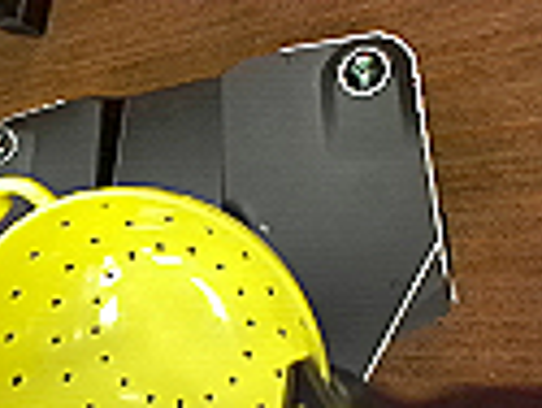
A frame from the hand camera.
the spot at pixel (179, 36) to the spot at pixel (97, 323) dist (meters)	0.811
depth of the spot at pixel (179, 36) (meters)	0.838
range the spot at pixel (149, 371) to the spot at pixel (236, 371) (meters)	0.033
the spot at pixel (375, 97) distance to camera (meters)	0.434
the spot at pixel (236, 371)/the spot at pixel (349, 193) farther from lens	spot at pixel (349, 193)
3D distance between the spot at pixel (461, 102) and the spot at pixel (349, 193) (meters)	0.345
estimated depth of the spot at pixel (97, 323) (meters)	0.148
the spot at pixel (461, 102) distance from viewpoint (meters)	0.642
